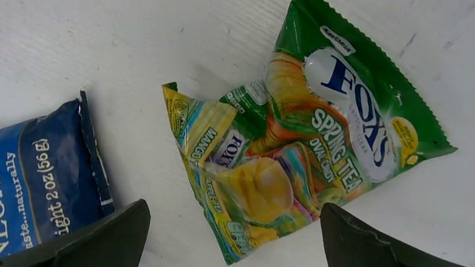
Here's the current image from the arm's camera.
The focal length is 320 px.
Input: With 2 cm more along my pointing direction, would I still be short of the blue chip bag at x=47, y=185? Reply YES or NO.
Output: YES
